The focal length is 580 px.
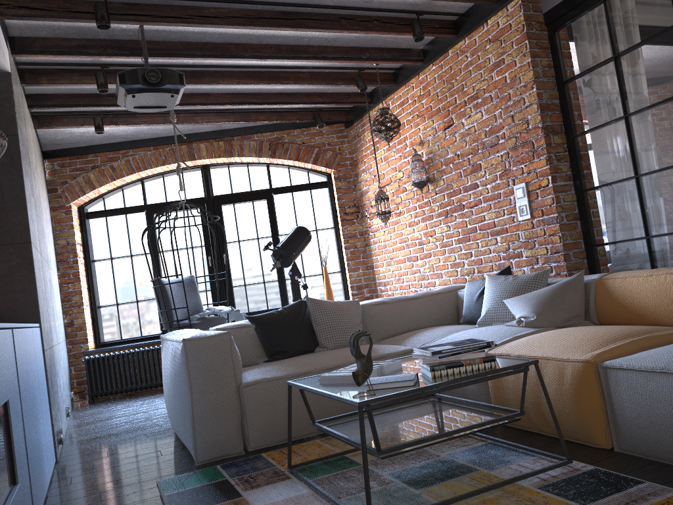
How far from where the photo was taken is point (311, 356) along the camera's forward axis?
3.56 metres

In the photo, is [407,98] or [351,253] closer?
[407,98]

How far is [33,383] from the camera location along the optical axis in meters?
2.83

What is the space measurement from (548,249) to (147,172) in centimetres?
444

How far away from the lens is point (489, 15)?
13.8 feet

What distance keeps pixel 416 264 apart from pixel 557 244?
73.0 inches

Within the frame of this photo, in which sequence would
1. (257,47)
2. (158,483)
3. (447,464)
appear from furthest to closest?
(257,47)
(158,483)
(447,464)

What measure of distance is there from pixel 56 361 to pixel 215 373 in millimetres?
2024

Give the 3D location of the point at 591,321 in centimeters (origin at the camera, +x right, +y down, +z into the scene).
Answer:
(141, 36, 323)

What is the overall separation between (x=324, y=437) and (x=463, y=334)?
3.30 ft

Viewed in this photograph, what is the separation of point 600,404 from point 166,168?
5391mm

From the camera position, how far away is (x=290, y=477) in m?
2.52

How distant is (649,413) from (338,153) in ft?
16.4

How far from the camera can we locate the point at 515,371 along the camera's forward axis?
2.18 metres

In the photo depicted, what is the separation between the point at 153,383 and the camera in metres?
6.05

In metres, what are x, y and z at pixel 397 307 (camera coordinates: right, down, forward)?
(0.45, 0.38, 4.28)

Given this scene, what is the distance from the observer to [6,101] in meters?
3.60

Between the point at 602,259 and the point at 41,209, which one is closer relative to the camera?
the point at 602,259

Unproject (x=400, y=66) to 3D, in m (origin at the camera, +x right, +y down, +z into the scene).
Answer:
(0.59, -1.75, 5.39)

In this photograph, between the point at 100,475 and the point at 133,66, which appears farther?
the point at 133,66

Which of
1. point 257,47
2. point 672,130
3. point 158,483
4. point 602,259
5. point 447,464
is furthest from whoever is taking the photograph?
point 257,47

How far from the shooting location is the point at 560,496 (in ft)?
6.22

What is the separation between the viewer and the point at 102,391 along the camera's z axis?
6.03 metres
